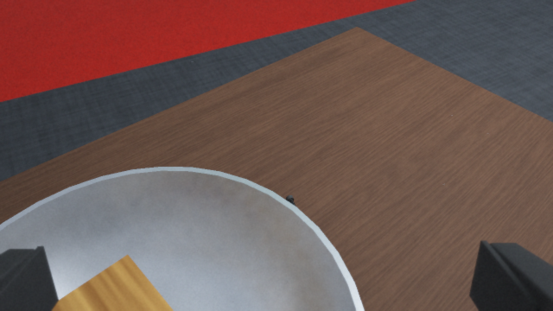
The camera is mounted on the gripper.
Along the approach vector, what's the offset from the TCP to point x=527, y=89 in cm?
26.4
Relative to my fingertips, how far to the side is point x=262, y=189 in cm? Positive means left.
0.4
Is the gripper lined up with point x=75, y=188 to within 4cm? Yes or no?
no
